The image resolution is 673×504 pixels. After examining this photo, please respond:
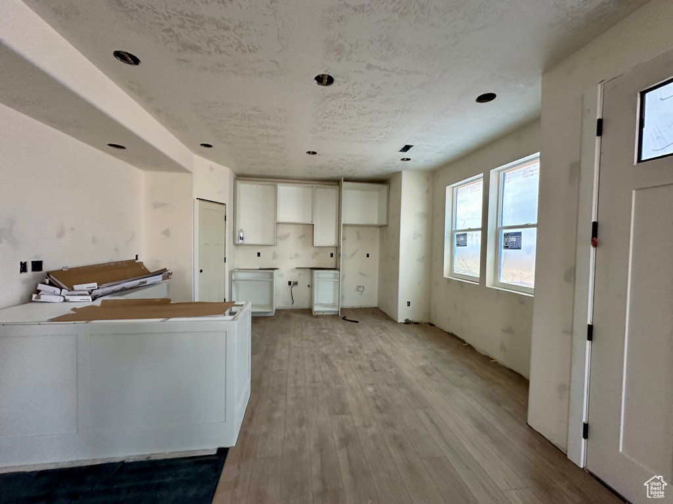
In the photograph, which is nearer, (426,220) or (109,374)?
(109,374)

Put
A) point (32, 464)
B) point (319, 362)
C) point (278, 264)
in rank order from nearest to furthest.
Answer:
point (32, 464) → point (319, 362) → point (278, 264)

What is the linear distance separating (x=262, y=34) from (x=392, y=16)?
0.75 metres

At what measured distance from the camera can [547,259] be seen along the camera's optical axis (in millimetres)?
1772

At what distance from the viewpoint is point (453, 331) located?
381 cm

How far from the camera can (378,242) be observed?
5438 mm

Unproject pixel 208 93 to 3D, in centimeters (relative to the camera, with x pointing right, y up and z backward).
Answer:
(-106, 131, -206)

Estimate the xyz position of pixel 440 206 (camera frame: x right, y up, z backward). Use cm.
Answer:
(170, 75, -409)

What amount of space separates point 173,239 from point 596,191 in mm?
4300

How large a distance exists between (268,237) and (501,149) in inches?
154

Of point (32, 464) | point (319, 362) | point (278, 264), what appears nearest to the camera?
point (32, 464)

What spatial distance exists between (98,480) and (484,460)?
2324 mm

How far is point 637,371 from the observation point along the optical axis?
51.3 inches

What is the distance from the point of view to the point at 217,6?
1297 mm

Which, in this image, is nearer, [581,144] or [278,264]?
[581,144]

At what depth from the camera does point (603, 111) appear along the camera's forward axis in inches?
57.7

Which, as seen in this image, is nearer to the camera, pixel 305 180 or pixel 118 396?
pixel 118 396

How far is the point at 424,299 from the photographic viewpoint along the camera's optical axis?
442 cm

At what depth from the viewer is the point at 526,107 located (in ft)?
7.36

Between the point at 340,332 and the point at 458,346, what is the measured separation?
1.68m

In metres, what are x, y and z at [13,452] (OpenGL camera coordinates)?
(-1.94, -1.20, -1.50)

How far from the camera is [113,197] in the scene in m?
2.87

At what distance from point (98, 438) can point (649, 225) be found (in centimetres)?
335
